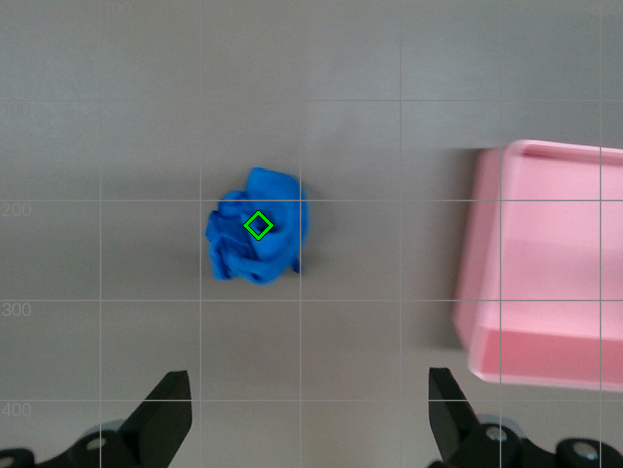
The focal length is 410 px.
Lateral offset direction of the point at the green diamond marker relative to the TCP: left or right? left
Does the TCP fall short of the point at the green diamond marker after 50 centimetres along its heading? nope
